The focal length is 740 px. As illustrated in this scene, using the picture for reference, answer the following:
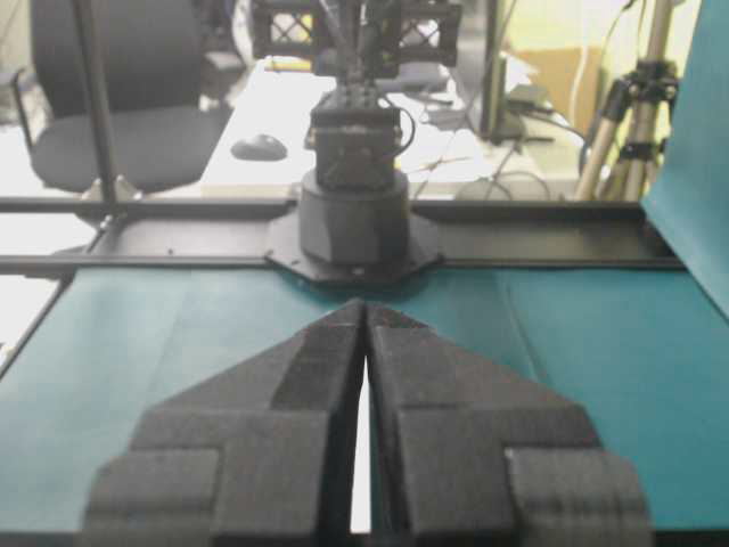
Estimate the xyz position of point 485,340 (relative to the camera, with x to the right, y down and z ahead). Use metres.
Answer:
(0.115, 0.051, 0.678)

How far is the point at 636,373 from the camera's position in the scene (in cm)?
63.7

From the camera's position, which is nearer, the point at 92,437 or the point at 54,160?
the point at 92,437

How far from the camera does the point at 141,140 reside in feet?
6.530

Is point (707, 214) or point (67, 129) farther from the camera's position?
point (67, 129)

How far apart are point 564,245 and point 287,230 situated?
0.318 meters

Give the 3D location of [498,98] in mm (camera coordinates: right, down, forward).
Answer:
(272, -364, 1453)

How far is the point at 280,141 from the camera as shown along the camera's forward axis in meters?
1.264

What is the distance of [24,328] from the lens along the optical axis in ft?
2.252

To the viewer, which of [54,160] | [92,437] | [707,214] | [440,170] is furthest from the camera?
[54,160]

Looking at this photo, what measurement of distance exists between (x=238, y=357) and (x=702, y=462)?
38.0cm

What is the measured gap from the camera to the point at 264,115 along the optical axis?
4.704 feet

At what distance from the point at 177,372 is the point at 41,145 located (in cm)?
161.3

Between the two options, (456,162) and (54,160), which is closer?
(456,162)

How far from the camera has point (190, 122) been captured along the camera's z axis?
2121 mm

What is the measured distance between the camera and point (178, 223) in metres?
0.891

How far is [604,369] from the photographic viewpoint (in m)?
0.641

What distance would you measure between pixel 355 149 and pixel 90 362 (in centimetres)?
30.0

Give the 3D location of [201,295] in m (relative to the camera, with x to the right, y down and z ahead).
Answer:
(-0.159, 0.012, 0.742)

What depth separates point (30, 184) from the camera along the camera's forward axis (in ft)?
6.672

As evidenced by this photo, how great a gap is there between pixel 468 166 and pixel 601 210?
0.440 metres

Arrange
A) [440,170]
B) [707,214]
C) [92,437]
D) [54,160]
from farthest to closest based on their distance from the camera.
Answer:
1. [54,160]
2. [440,170]
3. [707,214]
4. [92,437]

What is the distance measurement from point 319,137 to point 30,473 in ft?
1.186
